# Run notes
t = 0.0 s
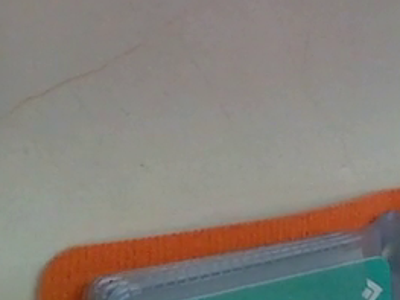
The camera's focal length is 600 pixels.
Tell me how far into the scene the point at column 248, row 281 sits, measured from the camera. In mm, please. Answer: 111
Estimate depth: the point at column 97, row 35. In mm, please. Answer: 105
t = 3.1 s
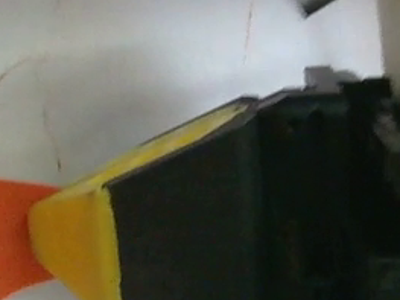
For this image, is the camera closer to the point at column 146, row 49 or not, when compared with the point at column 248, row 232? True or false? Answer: False.
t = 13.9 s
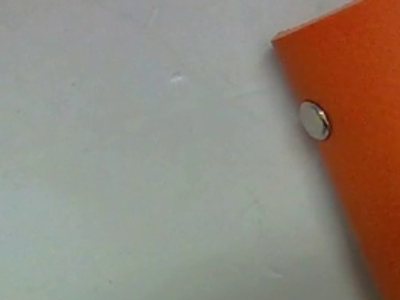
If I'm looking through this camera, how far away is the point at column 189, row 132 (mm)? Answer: 97
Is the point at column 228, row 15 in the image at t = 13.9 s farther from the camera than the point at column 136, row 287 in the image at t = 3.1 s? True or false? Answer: False.
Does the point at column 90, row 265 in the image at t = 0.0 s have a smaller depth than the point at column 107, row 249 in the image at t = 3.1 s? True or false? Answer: True.
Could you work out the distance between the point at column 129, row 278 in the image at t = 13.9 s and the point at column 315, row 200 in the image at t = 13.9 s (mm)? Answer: 33
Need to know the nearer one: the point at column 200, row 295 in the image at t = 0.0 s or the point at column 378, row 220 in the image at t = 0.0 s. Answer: point at column 200, row 295 in the image at t = 0.0 s
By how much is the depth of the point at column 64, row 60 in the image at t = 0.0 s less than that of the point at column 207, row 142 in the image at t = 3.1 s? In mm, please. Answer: 27
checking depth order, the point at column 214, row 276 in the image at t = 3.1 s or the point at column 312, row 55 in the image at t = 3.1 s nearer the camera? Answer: point at column 214, row 276 in the image at t = 3.1 s
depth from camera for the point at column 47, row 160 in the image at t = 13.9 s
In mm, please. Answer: 96
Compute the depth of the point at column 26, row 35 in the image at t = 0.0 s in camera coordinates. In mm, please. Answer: 99
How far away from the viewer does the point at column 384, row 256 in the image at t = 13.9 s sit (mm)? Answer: 96
